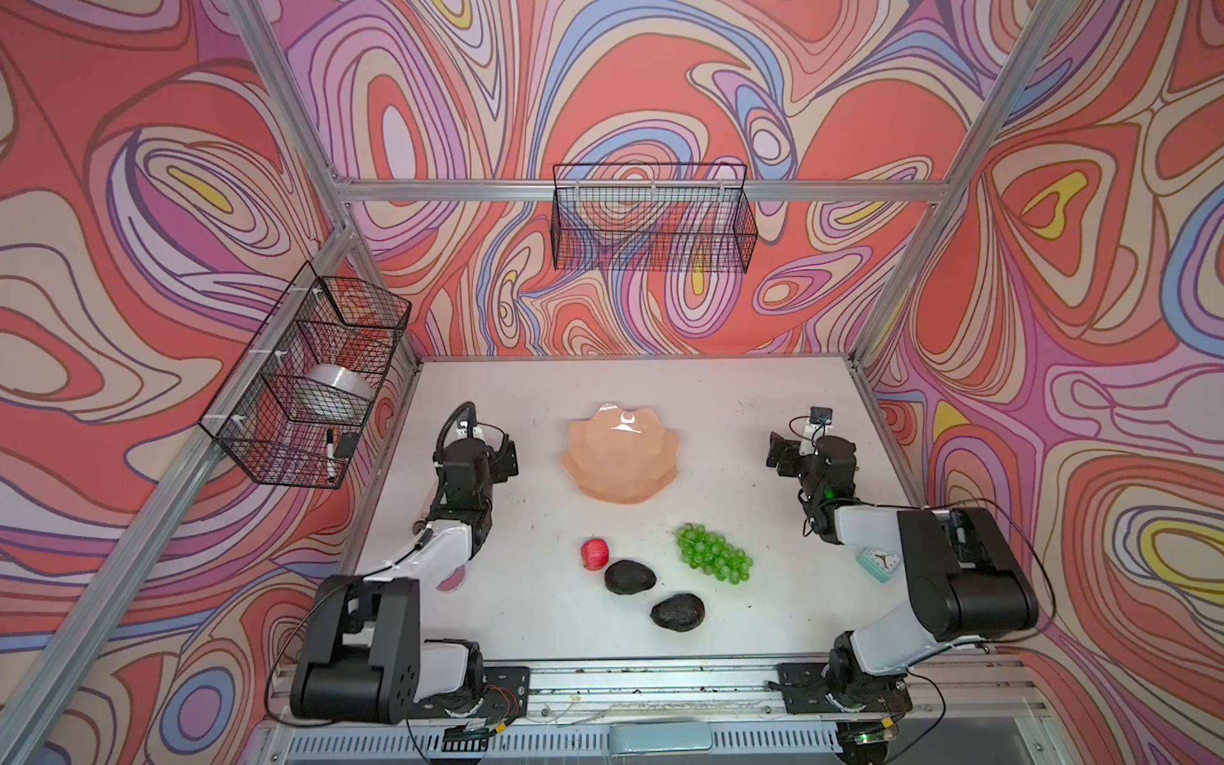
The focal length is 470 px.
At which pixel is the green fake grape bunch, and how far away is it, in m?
(710, 553), 0.852 m
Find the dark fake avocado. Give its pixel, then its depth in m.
(624, 577), 0.821 m
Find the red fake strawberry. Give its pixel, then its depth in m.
(595, 554), 0.849 m
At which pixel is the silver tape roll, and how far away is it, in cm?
(336, 378), 75.3 cm
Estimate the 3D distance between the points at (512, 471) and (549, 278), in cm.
48.6
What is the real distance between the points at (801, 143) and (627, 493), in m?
0.757
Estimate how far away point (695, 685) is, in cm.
76.4
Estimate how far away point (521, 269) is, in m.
1.080
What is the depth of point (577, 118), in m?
0.849
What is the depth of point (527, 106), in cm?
83.3
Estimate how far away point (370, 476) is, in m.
1.058
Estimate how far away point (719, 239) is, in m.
1.040
